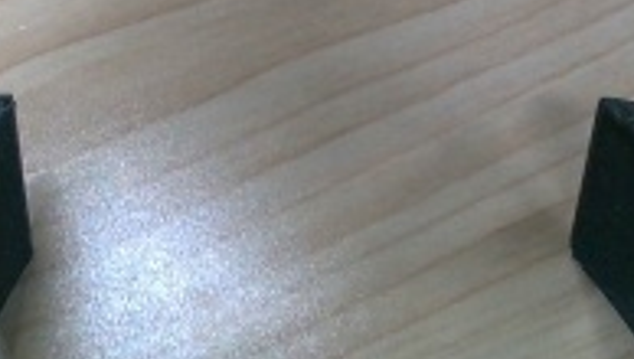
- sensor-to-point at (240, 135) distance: 11 cm
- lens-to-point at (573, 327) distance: 10 cm
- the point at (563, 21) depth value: 12 cm
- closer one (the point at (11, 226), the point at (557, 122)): the point at (11, 226)
